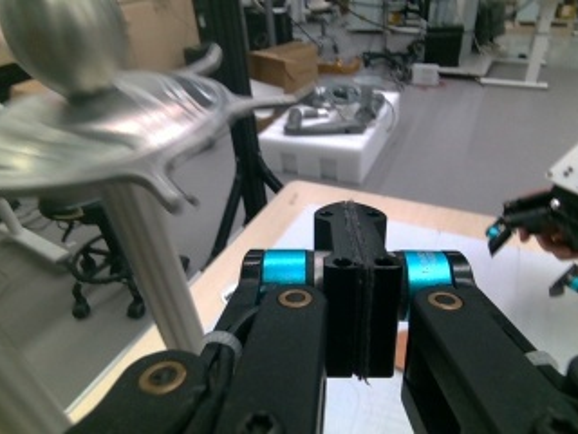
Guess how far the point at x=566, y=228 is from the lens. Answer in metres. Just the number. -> 0.439
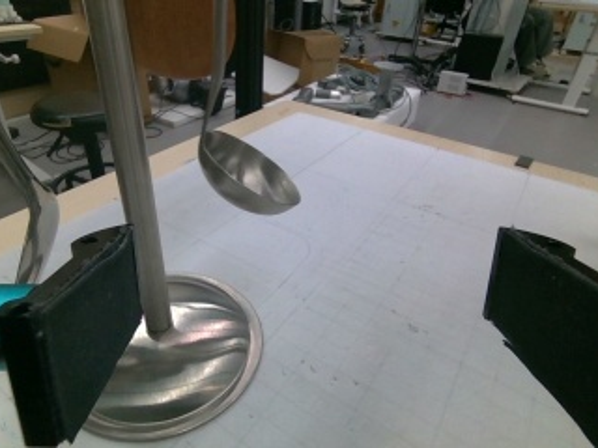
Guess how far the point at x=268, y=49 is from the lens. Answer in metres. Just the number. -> 2.849
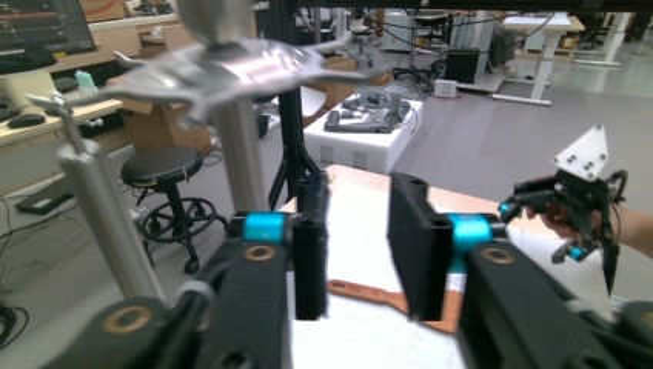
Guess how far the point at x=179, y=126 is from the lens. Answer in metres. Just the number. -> 2.111
